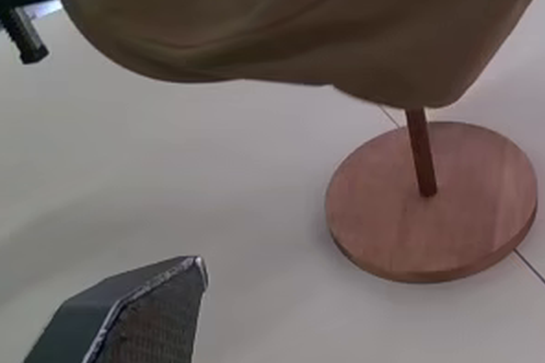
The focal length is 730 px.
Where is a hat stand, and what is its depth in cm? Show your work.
Position in the image: (429, 212)
Edges: (335, 176), (528, 229)
Apparent size = √((528 - 335)² + (229 - 176)²) = 200 px
Real size ≈ 13.9 cm
Depth = focal length · real size / apparent size = 730 · 13.9 / 200 = 50.7 cm
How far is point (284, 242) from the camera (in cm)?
48.9
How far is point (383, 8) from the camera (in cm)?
29.4
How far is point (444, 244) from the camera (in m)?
0.455
